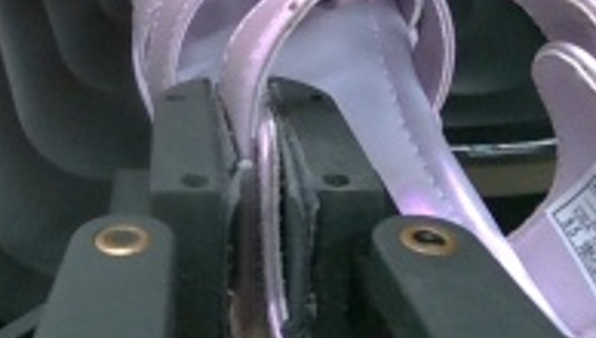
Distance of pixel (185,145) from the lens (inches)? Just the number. 3.4
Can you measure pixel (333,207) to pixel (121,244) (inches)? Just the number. 1.0
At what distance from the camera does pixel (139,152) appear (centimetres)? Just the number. 20.2
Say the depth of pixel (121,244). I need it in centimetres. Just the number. 7.0
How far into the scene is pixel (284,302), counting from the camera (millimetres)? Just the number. 88
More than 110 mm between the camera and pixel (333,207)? No
